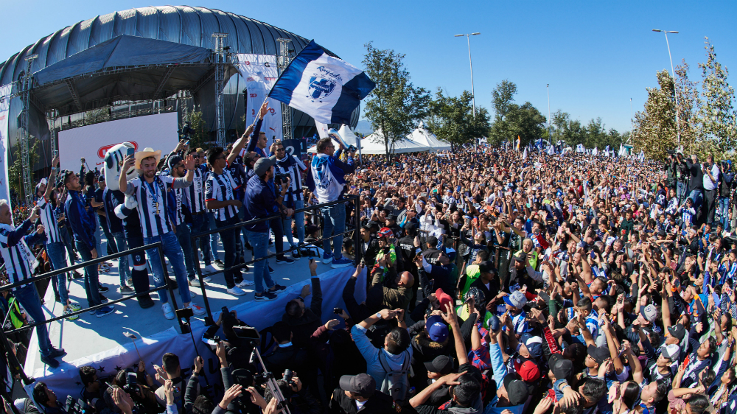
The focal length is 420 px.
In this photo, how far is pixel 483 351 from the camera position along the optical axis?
398 centimetres

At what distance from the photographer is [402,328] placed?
11.7 ft

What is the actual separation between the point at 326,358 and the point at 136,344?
1.61m

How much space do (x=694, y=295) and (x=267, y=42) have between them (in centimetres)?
4350

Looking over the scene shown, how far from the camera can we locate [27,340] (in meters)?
4.57

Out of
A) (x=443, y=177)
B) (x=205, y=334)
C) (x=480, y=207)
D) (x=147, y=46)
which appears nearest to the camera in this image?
(x=205, y=334)

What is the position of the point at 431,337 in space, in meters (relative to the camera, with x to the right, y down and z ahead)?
(0.58, 1.20, 3.83)

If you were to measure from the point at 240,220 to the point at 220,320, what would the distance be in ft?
6.50

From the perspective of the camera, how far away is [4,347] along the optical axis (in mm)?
3059

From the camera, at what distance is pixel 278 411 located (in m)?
2.80

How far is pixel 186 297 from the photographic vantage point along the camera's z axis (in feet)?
13.3

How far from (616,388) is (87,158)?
58.4 feet

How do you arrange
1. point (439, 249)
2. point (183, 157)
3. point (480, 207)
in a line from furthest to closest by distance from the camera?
point (480, 207) > point (439, 249) > point (183, 157)

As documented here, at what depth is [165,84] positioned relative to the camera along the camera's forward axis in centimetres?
2738

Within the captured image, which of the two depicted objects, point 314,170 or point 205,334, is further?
point 314,170

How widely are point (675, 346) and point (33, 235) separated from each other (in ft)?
21.2

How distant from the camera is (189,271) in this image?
4.82 m

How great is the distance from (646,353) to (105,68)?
23628mm

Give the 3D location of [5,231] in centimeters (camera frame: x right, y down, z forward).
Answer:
(-317, 22, 366)

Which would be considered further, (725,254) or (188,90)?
(188,90)

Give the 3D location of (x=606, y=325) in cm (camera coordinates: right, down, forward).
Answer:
(225, 112, 396)

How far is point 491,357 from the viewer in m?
3.76
